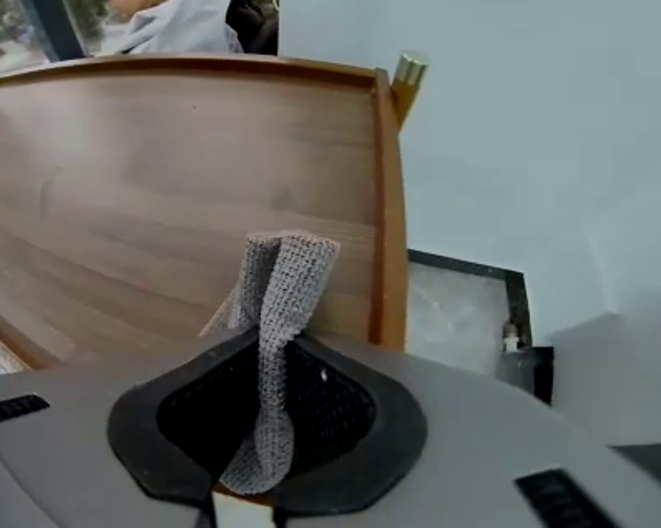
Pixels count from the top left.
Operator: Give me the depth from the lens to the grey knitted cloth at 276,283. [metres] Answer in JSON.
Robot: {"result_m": 0.101}
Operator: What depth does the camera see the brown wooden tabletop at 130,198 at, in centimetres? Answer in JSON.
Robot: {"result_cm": 12.6}
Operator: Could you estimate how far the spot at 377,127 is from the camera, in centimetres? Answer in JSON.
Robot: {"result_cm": 16.7}
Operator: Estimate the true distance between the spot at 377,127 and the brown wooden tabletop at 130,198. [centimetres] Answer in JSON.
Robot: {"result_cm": 18.2}
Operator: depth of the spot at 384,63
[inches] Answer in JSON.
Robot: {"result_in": 12.3}
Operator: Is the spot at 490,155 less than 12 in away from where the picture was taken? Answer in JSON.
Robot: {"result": false}
